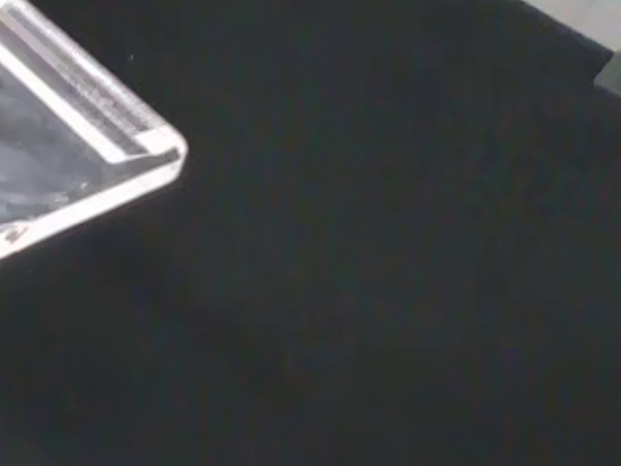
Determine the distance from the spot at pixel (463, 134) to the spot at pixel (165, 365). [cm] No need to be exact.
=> ~22 centimeters
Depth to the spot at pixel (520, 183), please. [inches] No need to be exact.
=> ~21 inches
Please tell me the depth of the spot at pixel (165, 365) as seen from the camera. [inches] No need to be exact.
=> ~16 inches
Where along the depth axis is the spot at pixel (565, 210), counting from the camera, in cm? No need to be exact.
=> ~54 centimeters
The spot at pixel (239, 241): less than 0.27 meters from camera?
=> No
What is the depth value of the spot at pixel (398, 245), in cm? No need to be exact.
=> ~48 centimeters
